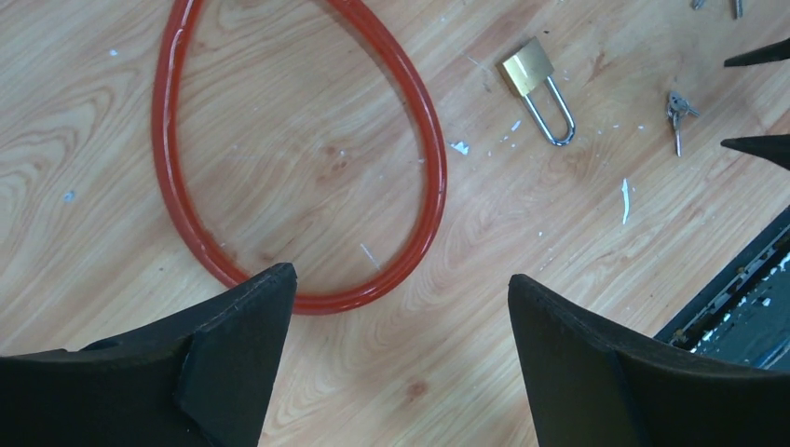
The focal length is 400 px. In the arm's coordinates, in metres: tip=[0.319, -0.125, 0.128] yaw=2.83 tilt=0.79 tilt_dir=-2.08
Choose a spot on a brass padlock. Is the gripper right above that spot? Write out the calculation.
Brass padlock: at (527, 69)
Spot straight below the gripper: (367, 237)
Gap right in the picture: about 0.099 m
Gap up in the picture: about 0.110 m
Picture right, in the arm's axes = (cos(yaw), sin(yaw)) = (cos(2.83), sin(2.83)) = (-0.952, 0.307)
Picture up, in the arm's axes = (-sin(yaw), cos(yaw)) = (-0.307, -0.952)
Move = gap right * picture right + gap up * picture up = 0.099 * (-0.952, 0.307) + 0.110 * (-0.307, -0.952) = (-0.128, -0.074) m
Target = tip + move = (0.319, -0.125) + (-0.128, -0.074) = (0.191, -0.199) m
Distance to move = sqrt((-0.128)^2 + (-0.074)^2) = 0.148 m
Lined up (within 0.02 m)? 0.148 >= 0.02, so no
